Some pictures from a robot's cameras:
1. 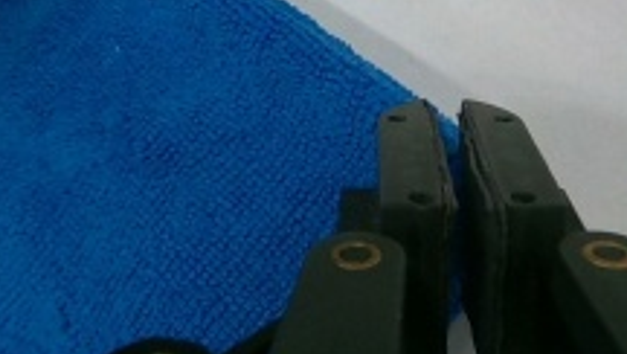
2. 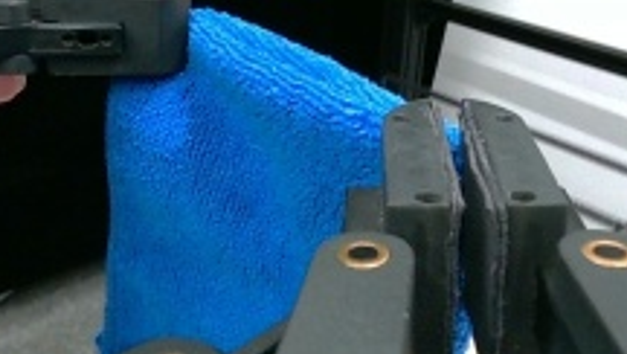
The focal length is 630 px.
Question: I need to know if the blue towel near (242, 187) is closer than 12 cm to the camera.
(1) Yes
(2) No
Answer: 2

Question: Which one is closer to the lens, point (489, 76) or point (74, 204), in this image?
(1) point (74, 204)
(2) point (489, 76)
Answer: 1

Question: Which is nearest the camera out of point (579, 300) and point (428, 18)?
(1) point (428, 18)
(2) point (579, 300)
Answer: 2

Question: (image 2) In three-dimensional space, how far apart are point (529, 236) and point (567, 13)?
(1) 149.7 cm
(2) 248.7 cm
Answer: 1

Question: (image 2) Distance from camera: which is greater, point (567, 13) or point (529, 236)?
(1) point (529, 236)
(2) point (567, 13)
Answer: 2

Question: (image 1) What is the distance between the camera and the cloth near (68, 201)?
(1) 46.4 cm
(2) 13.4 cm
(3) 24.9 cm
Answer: 2

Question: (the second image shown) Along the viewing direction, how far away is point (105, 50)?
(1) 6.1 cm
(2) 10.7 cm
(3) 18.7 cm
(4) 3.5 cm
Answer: 3

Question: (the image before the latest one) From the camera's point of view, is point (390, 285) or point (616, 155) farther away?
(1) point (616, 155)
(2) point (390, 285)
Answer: 1

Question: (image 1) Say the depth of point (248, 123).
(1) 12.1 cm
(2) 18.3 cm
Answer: 1

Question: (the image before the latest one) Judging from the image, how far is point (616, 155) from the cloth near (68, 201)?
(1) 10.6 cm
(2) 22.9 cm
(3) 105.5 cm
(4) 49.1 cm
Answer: 1

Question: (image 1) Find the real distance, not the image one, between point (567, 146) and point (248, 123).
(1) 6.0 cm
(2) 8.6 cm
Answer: 1

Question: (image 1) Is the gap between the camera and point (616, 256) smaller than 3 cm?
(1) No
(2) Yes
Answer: 1

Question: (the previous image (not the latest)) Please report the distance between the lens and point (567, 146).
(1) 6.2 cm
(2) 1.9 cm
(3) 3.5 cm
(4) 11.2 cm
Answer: 4

